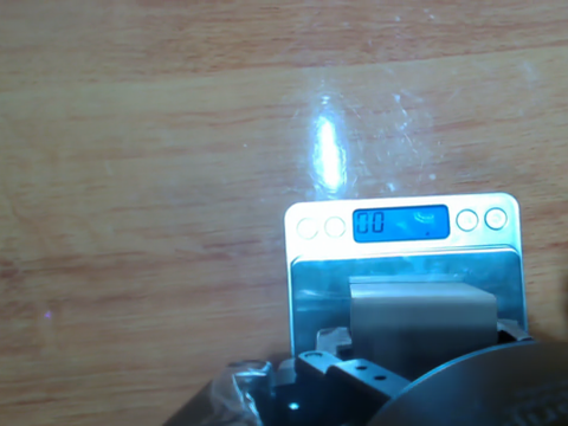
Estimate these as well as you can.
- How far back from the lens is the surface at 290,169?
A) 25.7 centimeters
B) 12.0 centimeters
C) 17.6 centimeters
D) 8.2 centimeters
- A)
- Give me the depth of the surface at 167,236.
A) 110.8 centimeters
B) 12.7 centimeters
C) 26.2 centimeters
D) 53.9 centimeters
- C)
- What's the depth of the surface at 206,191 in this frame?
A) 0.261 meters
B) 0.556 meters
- A)
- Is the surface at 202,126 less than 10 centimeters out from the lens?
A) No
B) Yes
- A)
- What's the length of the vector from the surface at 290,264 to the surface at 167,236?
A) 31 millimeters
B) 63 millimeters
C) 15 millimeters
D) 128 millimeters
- B)
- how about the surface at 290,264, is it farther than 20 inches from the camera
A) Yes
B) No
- B)
